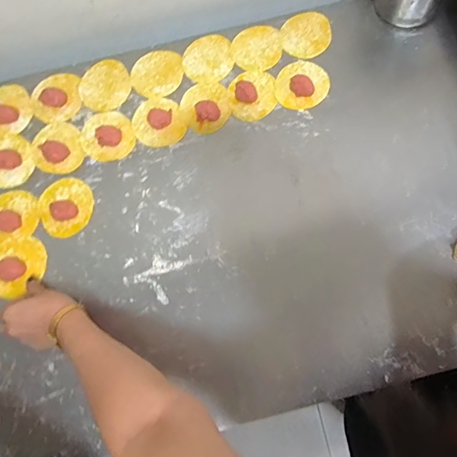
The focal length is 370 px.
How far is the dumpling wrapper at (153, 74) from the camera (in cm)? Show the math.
Edges: (130, 74), (183, 74)
Actual span ≈ 8.8 cm
Span in the image = 183 - 130 = 53 px
Distance from the camera = focal length * actual span / span in the image = 370 * 8.8 / 53 = 61.4 cm
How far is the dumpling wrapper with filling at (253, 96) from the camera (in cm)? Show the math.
Edges: (253, 71), (253, 122)
Actual span ≈ 8.0 cm
Span in the image = 122 - 71 = 51 px
Distance from the camera = focal length * actual span / span in the image = 370 * 8.0 / 51 = 58.0 cm
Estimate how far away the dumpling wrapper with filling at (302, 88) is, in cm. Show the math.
Edges: (274, 85), (330, 85)
Actual span ≈ 8.8 cm
Span in the image = 330 - 274 = 56 px
Distance from the camera = focal length * actual span / span in the image = 370 * 8.8 / 56 = 58.1 cm
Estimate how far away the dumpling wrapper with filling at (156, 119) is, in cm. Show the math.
Edges: (132, 126), (186, 126)
Actual span ≈ 8.7 cm
Span in the image = 186 - 132 = 54 px
Distance from the camera = focal length * actual span / span in the image = 370 * 8.7 / 54 = 59.6 cm
